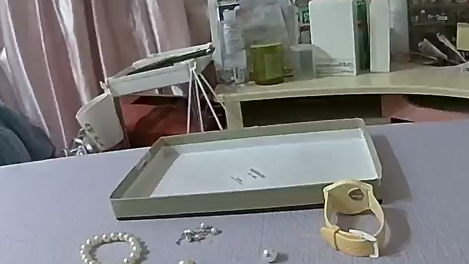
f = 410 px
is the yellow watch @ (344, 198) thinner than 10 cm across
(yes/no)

Yes.

